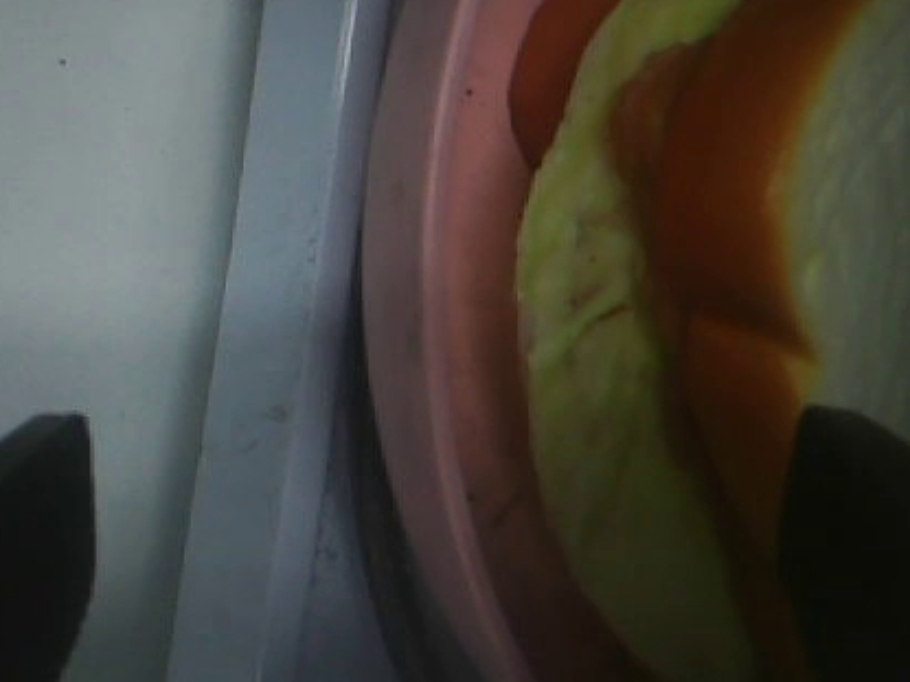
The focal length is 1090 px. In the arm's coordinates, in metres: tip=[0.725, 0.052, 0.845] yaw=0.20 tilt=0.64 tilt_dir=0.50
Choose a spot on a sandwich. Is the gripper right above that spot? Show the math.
Sandwich: pixel (836, 226)
Where the gripper would land: (107, 290)
Offset right in the image ≈ 0.070 m
Offset up in the image ≈ 0.022 m
Image right, in the arm's axes = (cos(yaw), sin(yaw)) = (cos(0.20), sin(0.20)) = (0.980, 0.199)
Image up, in the arm's axes = (-sin(yaw), cos(yaw)) = (-0.199, 0.980)
Move = offset right * image right + offset up * image up = 0.070 * (0.980, 0.199) + 0.022 * (-0.199, 0.980) = (0.064, 0.035) m
Goal = tip + move = (0.725, 0.052) + (0.064, 0.035) = (0.789, 0.087) m
Length of the move = sqrt(0.064^2 + 0.035^2) = 0.073 m
Lined up (within 0.02 m)? 0.073 >= 0.02, so no
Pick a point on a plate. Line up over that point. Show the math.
Plate: pixel (441, 161)
Where the gripper would land: (107, 290)
Offset right in the image ≈ 0.011 m
Offset up in the image ≈ 0.034 m
Image right, in the arm's axes = (cos(yaw), sin(yaw)) = (cos(0.20), sin(0.20)) = (0.980, 0.199)
Image up, in the arm's axes = (-sin(yaw), cos(yaw)) = (-0.199, 0.980)
Move = offset right * image right + offset up * image up = 0.011 * (0.980, 0.199) + 0.034 * (-0.199, 0.980) = (0.004, 0.036) m
Goal = tip + move = (0.725, 0.052) + (0.004, 0.036) = (0.729, 0.088) m
Length of the move = sqrt(0.004^2 + 0.036^2) = 0.036 m
Lined up to begin with (within 0.02 m)? 0.036 >= 0.02, so no
